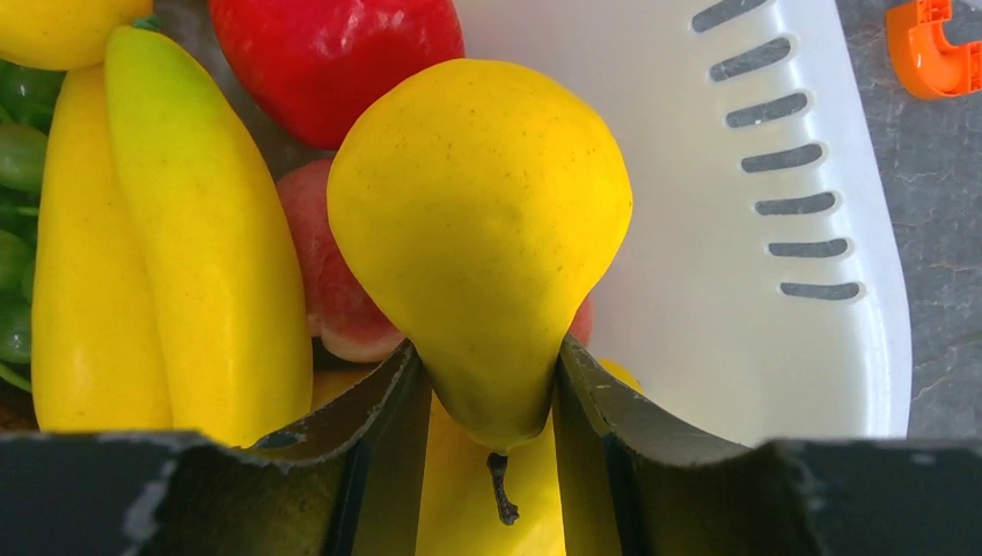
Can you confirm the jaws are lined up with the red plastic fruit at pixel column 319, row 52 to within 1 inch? no
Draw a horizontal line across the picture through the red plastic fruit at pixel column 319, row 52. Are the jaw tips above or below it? The jaw tips appear below the red plastic fruit at pixel column 319, row 52 in the picture.
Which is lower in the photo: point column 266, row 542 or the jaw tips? Point column 266, row 542 is lower in the photo.
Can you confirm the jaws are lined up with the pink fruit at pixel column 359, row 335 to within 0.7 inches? no
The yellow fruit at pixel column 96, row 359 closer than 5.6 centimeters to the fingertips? no
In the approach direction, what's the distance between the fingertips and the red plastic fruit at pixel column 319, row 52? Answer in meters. Looks like 0.058 meters.
